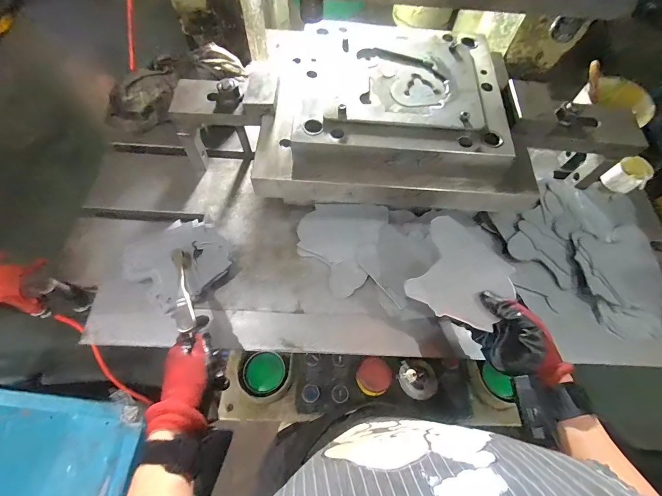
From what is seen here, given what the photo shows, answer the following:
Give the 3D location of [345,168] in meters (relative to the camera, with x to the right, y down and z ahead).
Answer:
(0.023, -0.122, 0.508)

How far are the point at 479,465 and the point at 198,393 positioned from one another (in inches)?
11.99

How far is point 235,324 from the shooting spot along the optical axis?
0.540 meters

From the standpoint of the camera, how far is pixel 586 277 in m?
0.582

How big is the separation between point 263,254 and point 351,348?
22.7cm

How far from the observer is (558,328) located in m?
0.572

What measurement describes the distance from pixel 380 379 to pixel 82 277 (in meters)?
0.555

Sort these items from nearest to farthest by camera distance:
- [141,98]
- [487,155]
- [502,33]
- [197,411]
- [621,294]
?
[197,411] → [487,155] → [621,294] → [141,98] → [502,33]

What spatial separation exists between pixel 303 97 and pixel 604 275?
0.587 m

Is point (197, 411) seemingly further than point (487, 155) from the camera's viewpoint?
No

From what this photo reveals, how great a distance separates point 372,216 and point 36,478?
4.834 ft

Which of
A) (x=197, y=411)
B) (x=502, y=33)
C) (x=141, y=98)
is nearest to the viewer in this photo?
(x=197, y=411)

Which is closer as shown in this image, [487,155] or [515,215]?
[487,155]

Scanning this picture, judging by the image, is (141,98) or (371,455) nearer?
(371,455)

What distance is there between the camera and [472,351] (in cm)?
53.6

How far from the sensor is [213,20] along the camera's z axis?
2.445 ft

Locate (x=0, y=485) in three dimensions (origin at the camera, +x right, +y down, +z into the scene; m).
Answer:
(-1.099, 0.791, 1.094)

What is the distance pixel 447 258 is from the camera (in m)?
0.467

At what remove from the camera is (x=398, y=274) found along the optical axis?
22.03 inches

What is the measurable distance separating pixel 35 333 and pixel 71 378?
0.259m

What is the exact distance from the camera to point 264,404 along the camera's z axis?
0.557 meters

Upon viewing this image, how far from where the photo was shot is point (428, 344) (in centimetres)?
54.6

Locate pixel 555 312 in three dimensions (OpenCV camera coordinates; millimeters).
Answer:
(396, 114, 578)
